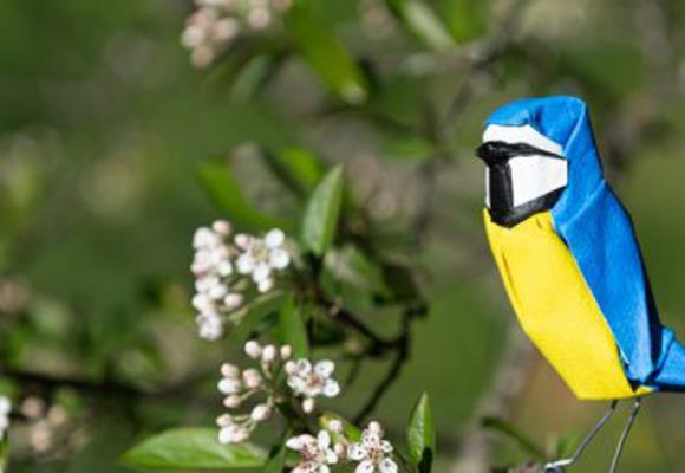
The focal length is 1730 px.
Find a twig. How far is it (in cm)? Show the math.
Position in the image: (390, 373)
Edge pixels: (359, 423), (411, 316)
Span in the image = √((411 − 359)² + (423 − 316)²) = 119 px
Real span ≈ 2.9 cm
Distance from the camera = focal length × real span / span in the image = 1730 × 2.9 / 119 = 42.2 cm
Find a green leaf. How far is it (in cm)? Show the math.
Position in the image: (191, 452)
Edge pixels: (126, 452), (263, 453)
Span in the image = √((263 − 126)² + (453 − 452)²) = 137 px
Real span ≈ 3.1 cm
Distance from the camera = focal length × real span / span in the image = 1730 × 3.1 / 137 = 39.1 cm
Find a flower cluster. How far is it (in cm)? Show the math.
Position in the image: (268, 388)
Edge pixels: (216, 420), (330, 361)
Span in the image = √((330 − 216)² + (420 − 361)²) = 128 px
Real span ≈ 2.8 cm
Distance from the camera = focal length × real span / span in the image = 1730 × 2.8 / 128 = 37.8 cm
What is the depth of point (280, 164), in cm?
47.6
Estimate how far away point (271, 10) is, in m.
0.480
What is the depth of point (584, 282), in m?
0.337
